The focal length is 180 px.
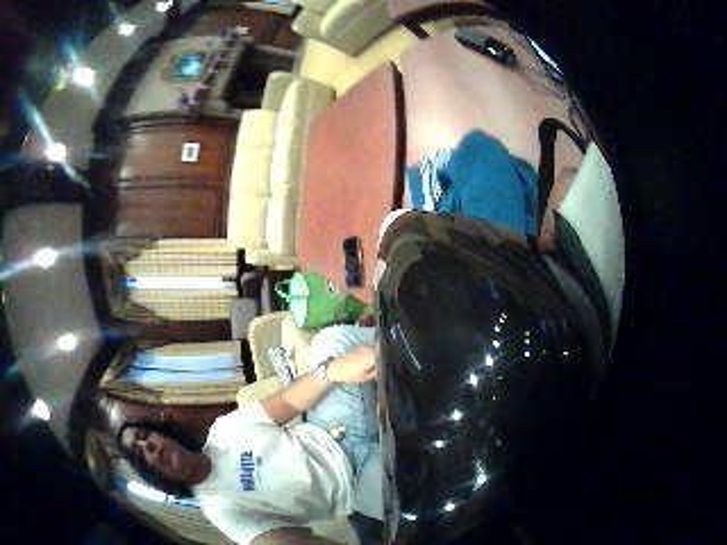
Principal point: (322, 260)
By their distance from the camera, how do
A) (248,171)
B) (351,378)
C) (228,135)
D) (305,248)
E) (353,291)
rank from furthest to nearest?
(228,135) > (248,171) > (305,248) > (353,291) > (351,378)

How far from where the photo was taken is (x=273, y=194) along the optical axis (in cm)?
141.8

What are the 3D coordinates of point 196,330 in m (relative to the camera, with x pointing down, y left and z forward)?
(1.347, 2.416, 2.769)

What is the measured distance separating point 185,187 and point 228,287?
1.868 metres

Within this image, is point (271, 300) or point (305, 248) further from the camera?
point (271, 300)

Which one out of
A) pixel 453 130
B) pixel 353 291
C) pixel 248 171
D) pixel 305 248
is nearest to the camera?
pixel 453 130

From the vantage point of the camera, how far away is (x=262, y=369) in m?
1.134

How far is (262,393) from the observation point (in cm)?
99.5

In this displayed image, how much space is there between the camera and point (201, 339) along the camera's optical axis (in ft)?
9.281

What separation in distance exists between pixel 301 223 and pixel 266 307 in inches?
43.81

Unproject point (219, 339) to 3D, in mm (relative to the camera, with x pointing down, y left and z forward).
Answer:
(1584, 2061, 3006)

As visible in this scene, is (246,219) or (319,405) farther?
(246,219)

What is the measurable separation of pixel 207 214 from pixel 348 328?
2990 millimetres

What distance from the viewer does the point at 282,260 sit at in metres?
1.286

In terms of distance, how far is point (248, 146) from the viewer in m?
1.486

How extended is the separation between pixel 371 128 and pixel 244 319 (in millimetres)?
2082

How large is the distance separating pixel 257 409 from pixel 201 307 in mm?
3035

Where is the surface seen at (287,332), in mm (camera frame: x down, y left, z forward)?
(452, 218, 1038)

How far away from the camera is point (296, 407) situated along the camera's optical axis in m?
0.433

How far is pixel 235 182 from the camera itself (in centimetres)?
152.7

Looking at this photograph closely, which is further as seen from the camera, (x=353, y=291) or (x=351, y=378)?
(x=353, y=291)

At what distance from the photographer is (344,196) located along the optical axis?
1.834 feet

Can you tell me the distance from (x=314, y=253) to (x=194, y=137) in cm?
318.2
